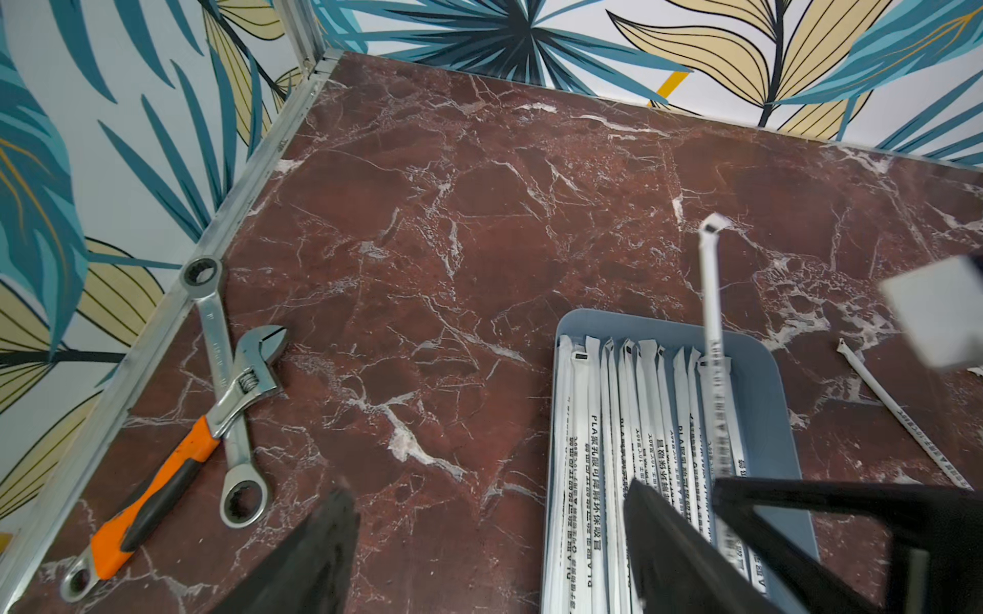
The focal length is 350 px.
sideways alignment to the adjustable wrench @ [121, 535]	0.252 m left
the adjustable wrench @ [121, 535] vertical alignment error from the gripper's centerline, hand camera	0.149 m down
